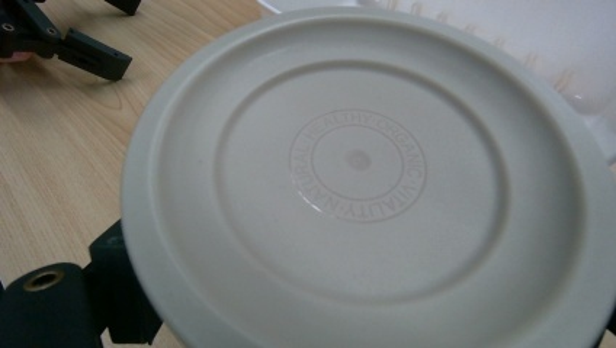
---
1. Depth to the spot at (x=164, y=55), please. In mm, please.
Approx. 260 millimeters
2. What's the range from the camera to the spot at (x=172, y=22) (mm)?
Approx. 290 millimeters
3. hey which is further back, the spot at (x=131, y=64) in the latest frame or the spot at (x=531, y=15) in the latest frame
The spot at (x=131, y=64) in the latest frame
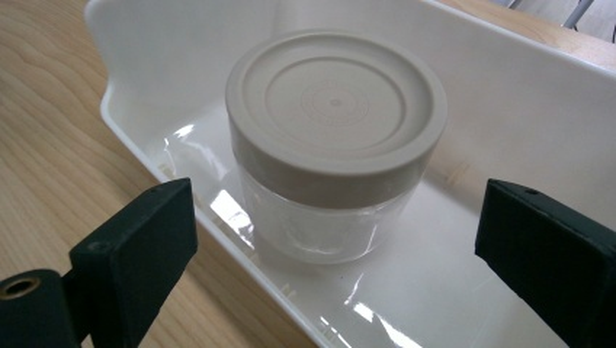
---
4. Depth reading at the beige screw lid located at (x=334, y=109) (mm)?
Approx. 116 millimeters
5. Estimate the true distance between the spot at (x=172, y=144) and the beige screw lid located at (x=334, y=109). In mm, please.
Approx. 136 millimeters
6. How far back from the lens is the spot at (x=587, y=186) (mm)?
Approx. 146 millimeters
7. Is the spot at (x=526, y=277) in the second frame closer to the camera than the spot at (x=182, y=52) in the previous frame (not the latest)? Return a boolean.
True
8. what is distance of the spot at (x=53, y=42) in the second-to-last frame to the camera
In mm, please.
Approx. 201 millimeters
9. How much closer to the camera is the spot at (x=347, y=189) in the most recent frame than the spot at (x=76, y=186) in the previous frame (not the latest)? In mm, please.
93 millimeters
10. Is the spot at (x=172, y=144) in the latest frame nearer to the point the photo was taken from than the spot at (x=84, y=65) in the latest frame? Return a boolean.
True
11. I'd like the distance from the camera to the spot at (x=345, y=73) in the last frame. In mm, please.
Approx. 127 millimeters
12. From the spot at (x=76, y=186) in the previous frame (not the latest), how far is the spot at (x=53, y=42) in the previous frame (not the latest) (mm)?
Approx. 95 millimeters
